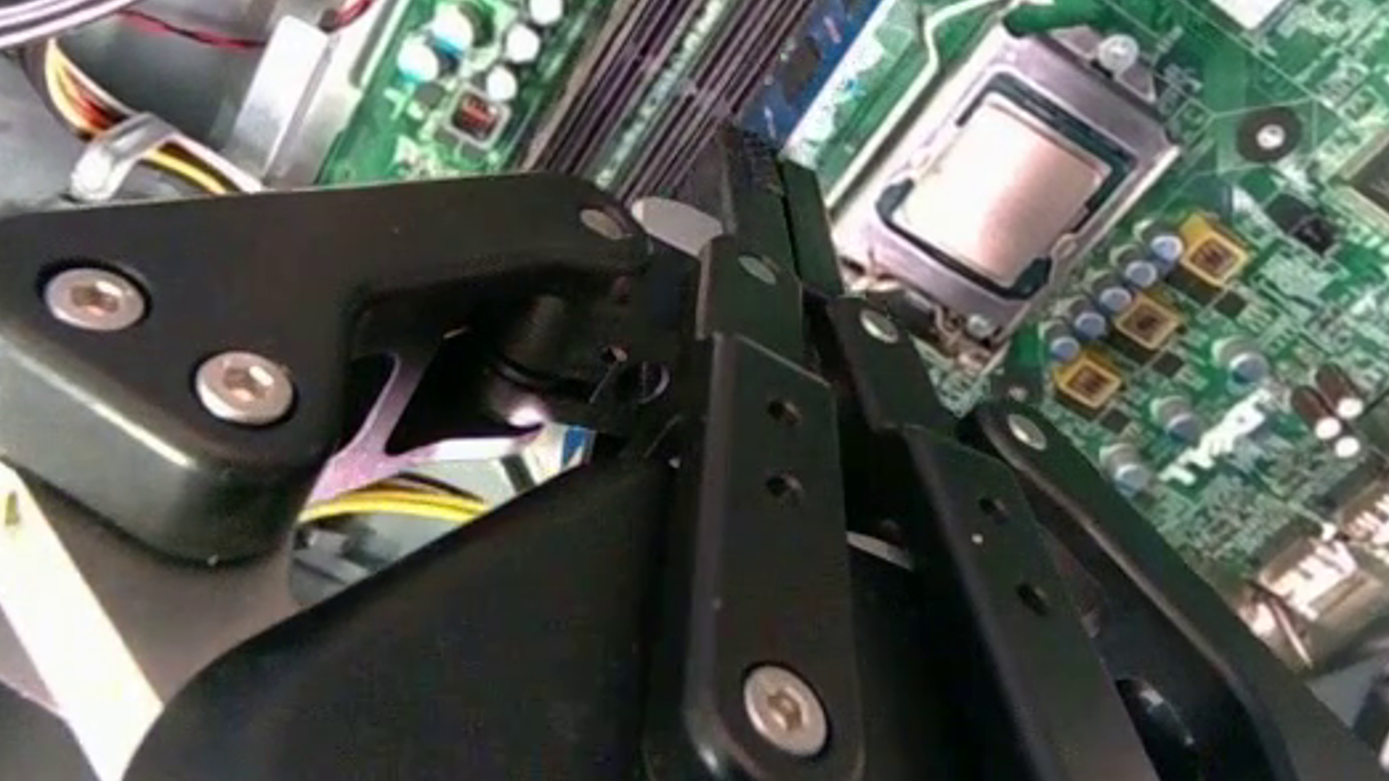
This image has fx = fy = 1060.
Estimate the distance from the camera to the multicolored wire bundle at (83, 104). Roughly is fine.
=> Estimated at 193 mm.
